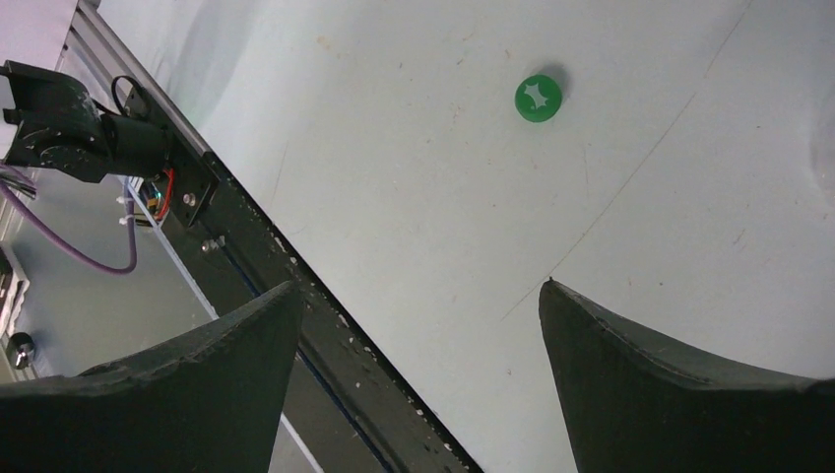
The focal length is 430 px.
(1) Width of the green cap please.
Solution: 1.2 inches
